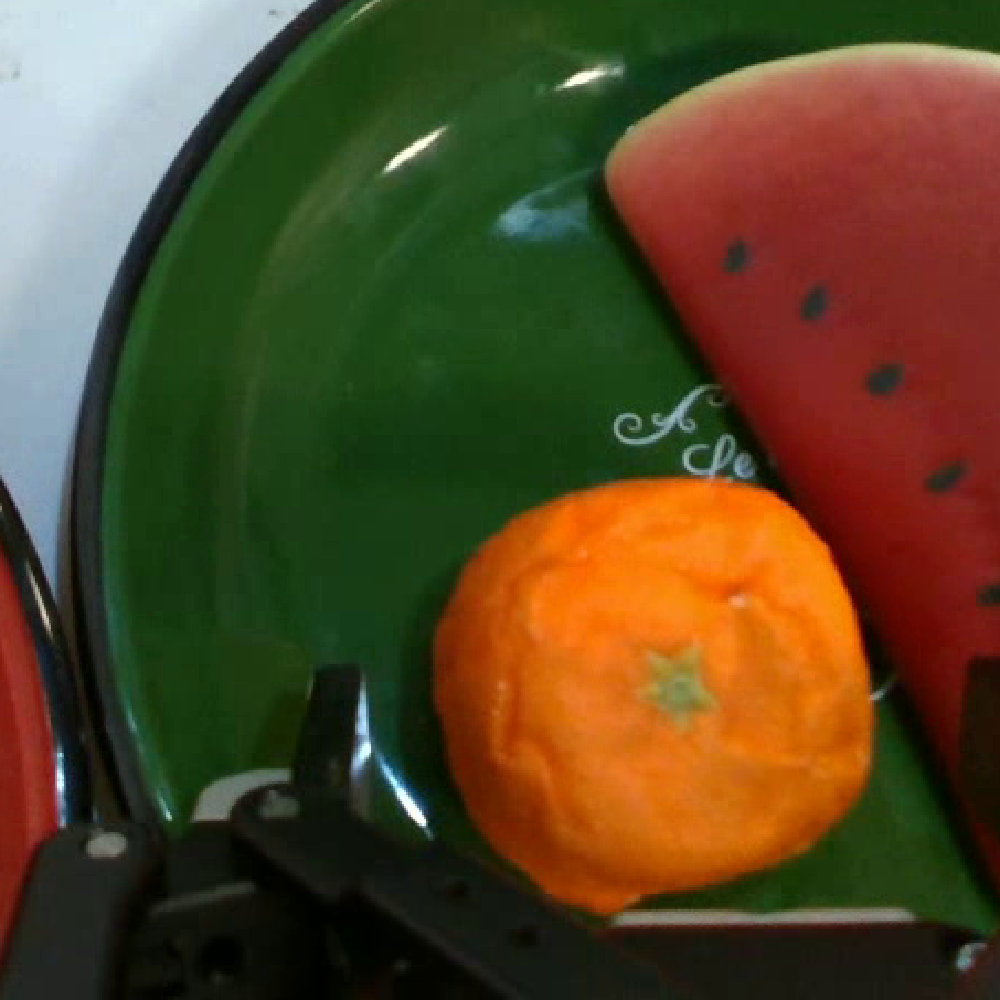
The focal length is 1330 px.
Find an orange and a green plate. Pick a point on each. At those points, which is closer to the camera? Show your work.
Orange: pixel (654, 696), depth ≈ 17.5 cm
Green plate: pixel (389, 332), depth ≈ 23.1 cm
Compare the depths: 17.5 < 23.1
Closer: orange
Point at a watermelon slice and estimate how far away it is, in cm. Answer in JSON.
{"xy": [875, 226], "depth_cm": 21.4}
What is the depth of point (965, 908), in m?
0.22
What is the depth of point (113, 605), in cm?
19.1
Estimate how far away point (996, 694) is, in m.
0.16
